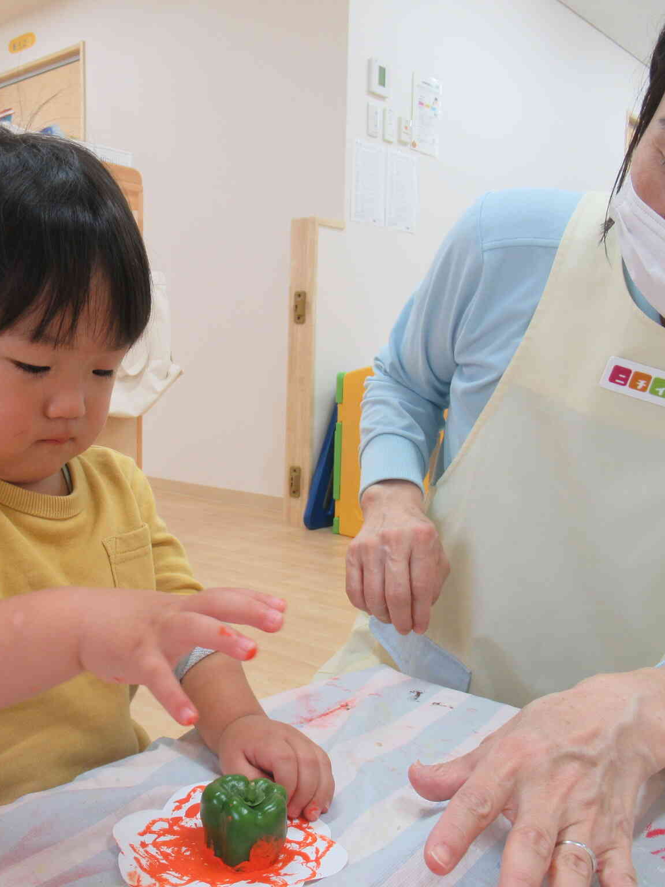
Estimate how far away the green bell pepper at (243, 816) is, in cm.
57.8
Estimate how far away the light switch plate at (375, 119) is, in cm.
380.1
